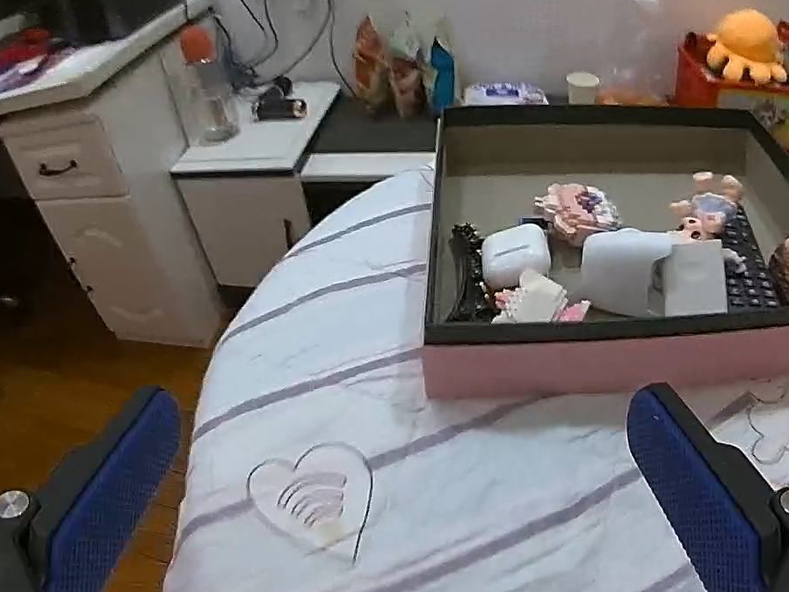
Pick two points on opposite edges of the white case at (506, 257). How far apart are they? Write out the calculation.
Actual size ≈ 4.2 cm
Endpoints: (483, 265), (547, 246)
Size in pixels = √((547 − 483)² + (265 − 246)²) = 67 px
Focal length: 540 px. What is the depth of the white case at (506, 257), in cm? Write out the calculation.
Distance = focal length × actual size ÷ size in pixels = 540 × 4.2 ÷ 67 = 33.9 cm
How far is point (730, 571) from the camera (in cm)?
6.0
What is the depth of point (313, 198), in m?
1.12
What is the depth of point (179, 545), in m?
0.24
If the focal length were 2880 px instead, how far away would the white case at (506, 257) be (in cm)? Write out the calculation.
Distance = focal length × actual size ÷ size in pixels = 2880 × 4.2 ÷ 67 = 180.5 cm
